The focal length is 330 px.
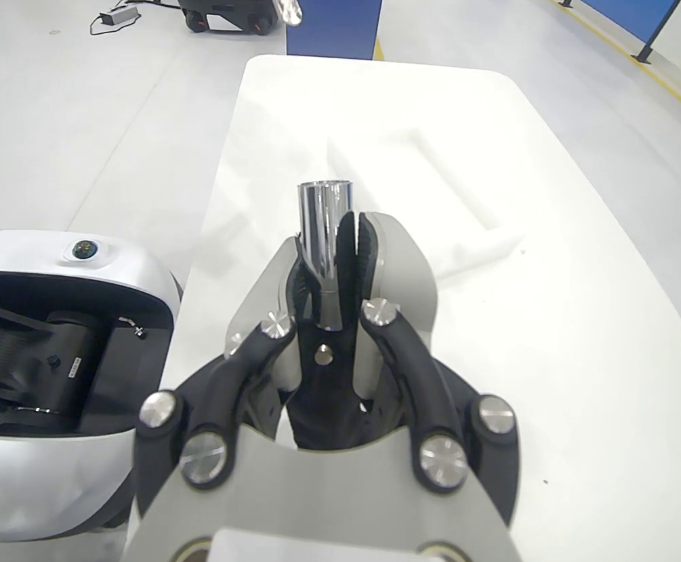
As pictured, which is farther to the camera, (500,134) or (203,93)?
(203,93)

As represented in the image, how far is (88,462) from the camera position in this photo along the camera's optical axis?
518 millimetres

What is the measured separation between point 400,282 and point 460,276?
1.075 feet

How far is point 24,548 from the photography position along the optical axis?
66.4cm

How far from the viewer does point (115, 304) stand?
681 millimetres

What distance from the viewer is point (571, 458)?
12.33 inches

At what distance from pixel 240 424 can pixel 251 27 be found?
263.2 cm

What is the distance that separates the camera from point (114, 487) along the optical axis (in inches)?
21.73

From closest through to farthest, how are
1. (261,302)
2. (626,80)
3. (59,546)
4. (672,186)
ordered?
(261,302)
(59,546)
(672,186)
(626,80)

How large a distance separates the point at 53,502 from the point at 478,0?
15.167 ft

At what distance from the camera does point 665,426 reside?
33.7 cm

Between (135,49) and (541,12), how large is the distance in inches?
155.95

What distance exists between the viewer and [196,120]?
1.488m

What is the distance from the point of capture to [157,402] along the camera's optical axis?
0.073 metres

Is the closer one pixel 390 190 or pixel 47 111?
pixel 390 190

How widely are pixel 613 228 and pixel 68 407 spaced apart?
1.014 metres

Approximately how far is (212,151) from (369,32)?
935mm

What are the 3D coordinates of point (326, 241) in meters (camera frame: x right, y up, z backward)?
(-0.003, 0.013, -0.104)

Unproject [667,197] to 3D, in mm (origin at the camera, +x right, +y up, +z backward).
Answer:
(1728, 431, -1678)

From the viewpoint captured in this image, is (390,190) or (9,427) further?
(9,427)

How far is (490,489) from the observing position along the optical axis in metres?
0.063

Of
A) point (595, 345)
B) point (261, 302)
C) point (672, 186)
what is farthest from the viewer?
point (672, 186)

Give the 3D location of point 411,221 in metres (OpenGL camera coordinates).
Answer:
(0.096, 0.078, -0.421)
